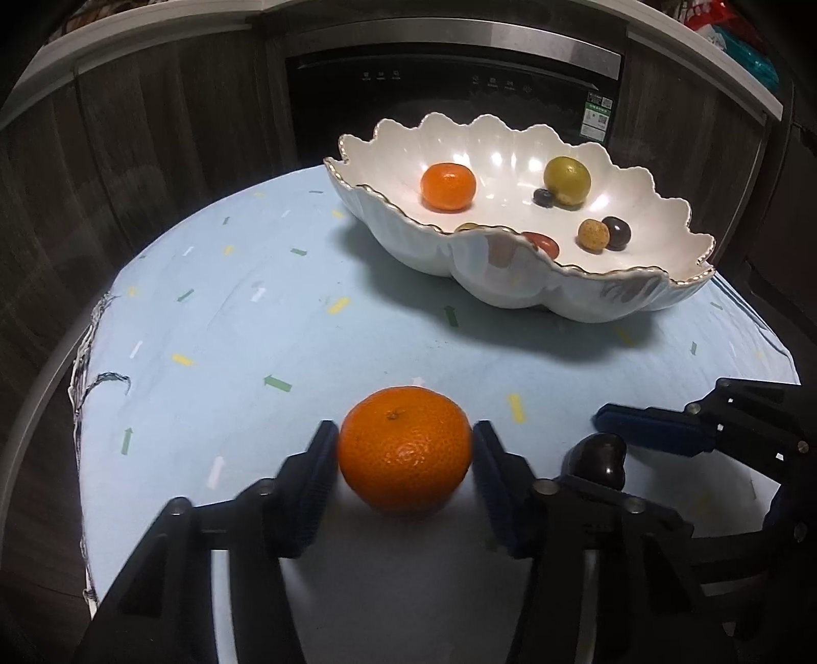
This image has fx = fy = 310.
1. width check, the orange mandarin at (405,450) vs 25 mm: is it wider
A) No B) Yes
B)
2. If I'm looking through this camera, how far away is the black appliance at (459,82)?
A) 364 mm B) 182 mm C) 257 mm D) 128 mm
A)
